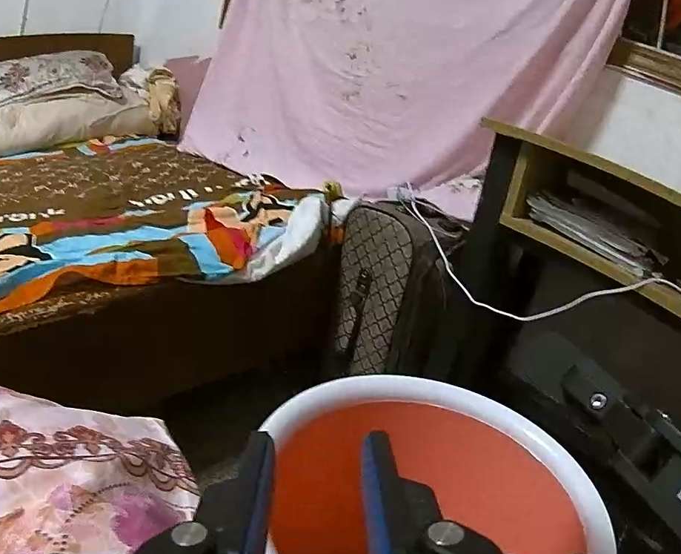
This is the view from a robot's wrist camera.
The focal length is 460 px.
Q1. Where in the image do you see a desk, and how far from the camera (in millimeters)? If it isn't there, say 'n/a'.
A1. 656,233, 606 mm

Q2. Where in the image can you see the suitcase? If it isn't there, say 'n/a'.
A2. 390,300

